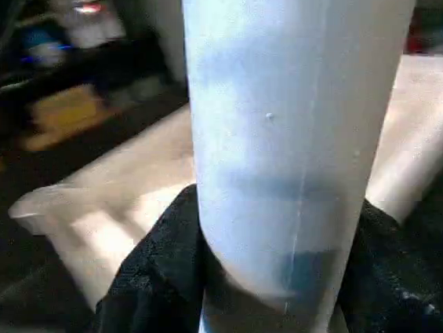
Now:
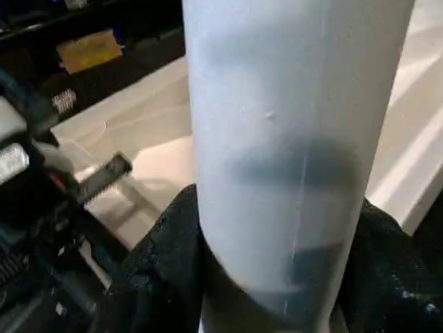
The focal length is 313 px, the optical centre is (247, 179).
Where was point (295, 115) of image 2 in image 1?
moved
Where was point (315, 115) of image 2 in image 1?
moved
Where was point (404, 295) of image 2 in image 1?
on the gripper
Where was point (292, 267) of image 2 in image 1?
moved
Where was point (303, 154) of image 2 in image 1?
moved
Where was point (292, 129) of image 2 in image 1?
moved
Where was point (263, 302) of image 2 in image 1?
moved
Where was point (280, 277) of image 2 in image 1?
moved
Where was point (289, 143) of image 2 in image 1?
moved
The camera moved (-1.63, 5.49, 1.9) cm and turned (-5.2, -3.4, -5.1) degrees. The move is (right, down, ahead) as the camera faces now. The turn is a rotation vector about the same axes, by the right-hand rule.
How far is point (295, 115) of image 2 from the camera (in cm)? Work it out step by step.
Same point in image 1: it moved, so can't triangulate
Depth by eye ≈ 6.0 cm
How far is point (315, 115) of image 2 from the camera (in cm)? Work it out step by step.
Same point in image 1: it moved, so can't triangulate
Depth by eye ≈ 6.0 cm
